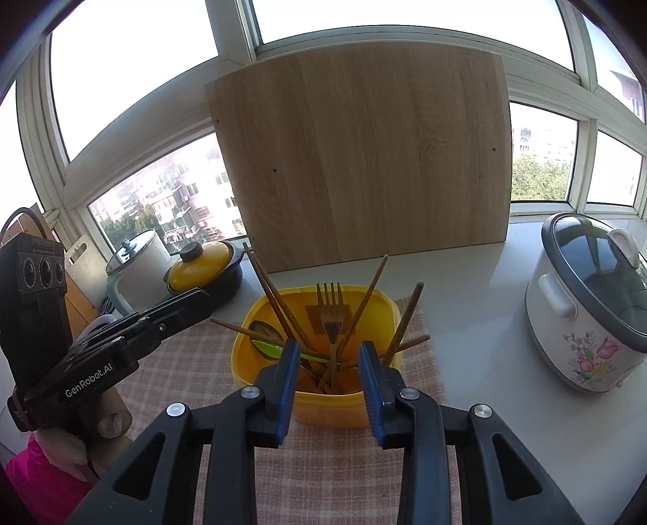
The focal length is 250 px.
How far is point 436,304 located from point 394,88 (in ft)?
1.194

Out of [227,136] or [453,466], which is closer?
[453,466]

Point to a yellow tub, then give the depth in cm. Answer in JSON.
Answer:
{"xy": [380, 306], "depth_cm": 22.9}

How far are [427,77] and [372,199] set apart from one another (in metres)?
0.251

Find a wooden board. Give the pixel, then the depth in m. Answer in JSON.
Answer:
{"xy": [363, 161], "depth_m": 0.382}

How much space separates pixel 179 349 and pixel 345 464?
1.167ft

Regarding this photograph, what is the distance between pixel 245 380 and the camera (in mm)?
193

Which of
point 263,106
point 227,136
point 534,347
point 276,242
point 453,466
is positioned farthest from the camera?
point 276,242

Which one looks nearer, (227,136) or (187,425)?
(187,425)

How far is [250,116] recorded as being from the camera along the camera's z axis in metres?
0.337

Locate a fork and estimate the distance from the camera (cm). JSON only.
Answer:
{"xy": [330, 306], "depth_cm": 24.3}

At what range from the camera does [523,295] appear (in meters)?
0.336

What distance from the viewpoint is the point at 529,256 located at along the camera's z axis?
399mm

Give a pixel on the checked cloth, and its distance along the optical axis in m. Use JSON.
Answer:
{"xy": [170, 363], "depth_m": 0.378}

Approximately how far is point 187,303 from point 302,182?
12.96 inches

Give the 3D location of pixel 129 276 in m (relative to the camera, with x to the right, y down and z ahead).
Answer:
(-0.433, -0.008, 0.423)

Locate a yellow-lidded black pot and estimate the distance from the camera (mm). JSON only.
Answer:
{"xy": [203, 268], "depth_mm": 424}

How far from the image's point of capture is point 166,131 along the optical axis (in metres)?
0.361

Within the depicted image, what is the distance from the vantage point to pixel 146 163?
432 millimetres

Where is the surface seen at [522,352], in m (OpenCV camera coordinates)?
(0.287, 0.105, 0.267)

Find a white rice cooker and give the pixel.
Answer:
(586, 306)

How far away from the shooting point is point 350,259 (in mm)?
494

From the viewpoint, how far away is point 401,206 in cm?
42.5
